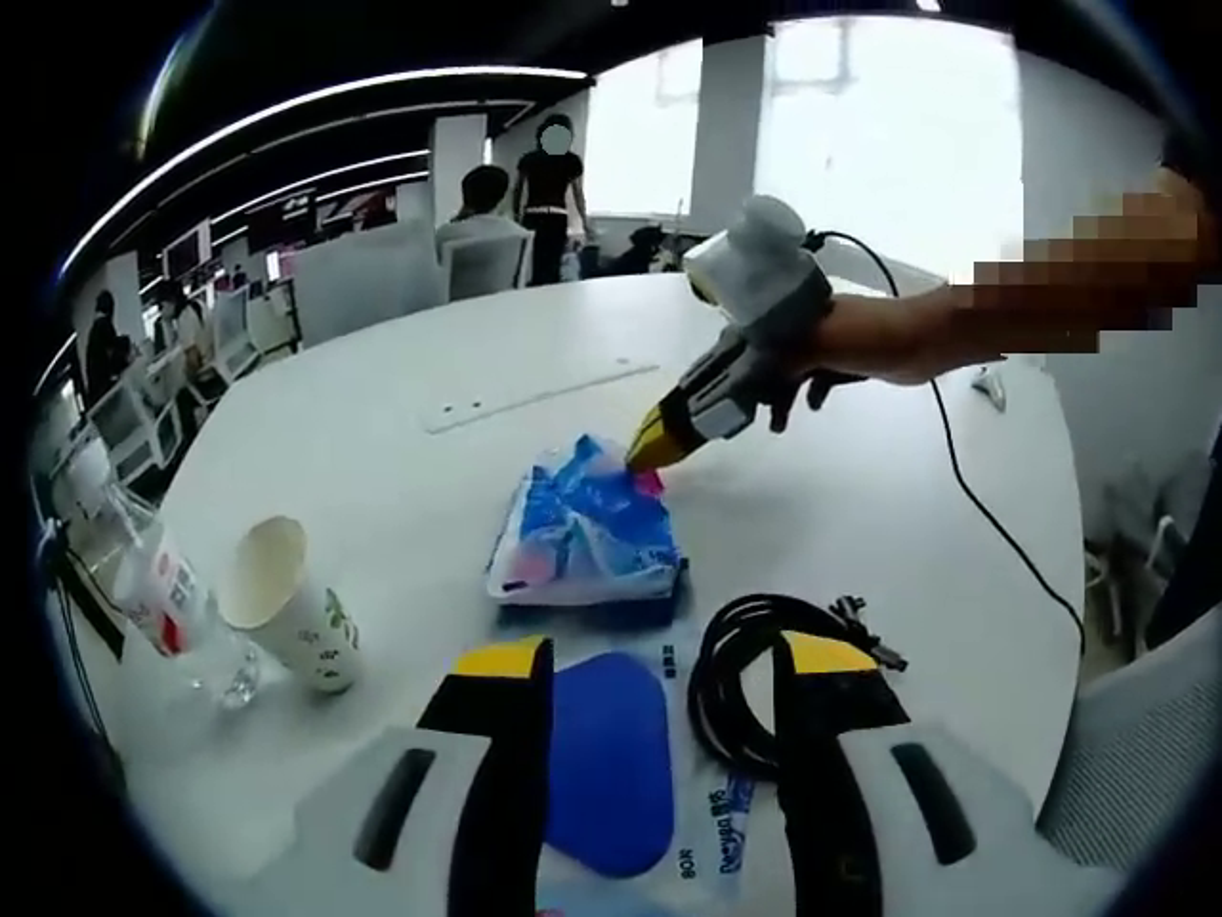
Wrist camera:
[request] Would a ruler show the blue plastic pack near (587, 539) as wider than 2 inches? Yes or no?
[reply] yes
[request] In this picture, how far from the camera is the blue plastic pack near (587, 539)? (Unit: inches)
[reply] 8.3 inches
